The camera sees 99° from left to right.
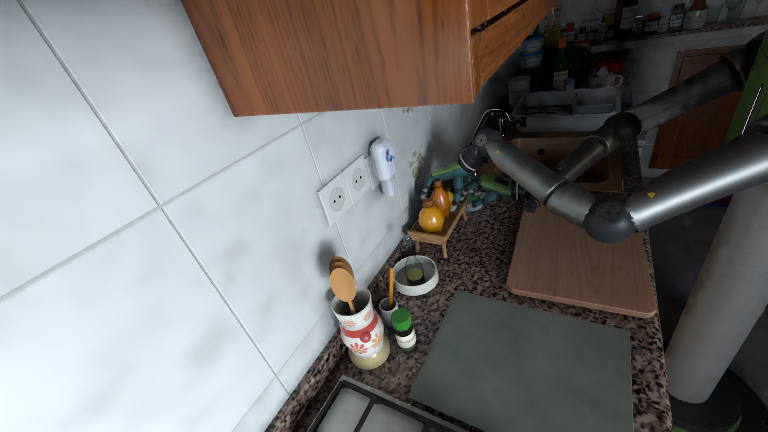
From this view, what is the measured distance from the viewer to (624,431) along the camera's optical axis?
1.697 ft

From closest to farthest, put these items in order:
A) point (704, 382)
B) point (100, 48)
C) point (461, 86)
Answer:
point (461, 86), point (100, 48), point (704, 382)

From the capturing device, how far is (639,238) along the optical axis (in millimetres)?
824

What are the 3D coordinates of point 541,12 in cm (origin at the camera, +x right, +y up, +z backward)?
(27.3, 35.3, -56.8)

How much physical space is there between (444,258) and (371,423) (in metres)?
0.467

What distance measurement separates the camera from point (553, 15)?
2.263m

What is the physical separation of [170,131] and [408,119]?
64.4 centimetres

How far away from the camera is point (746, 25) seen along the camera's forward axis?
183.3 centimetres

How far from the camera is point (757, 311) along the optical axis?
90.0 centimetres

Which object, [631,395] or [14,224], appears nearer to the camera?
[14,224]

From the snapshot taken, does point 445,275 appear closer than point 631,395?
No

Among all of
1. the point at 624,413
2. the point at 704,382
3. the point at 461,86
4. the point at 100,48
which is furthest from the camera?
the point at 704,382

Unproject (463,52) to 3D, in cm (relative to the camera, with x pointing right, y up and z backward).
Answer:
(6.7, 13.7, -27.5)

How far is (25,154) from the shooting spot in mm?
300

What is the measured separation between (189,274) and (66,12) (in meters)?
0.305

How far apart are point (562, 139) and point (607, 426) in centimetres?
116.6

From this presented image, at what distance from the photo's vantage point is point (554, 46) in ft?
7.575

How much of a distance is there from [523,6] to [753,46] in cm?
83.8

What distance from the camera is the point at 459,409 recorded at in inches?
23.38

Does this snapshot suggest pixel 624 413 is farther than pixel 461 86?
Yes

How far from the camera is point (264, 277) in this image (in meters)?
0.552

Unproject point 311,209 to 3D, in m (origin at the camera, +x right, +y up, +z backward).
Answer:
(-0.140, 0.013, -0.631)

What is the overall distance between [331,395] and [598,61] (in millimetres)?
2462
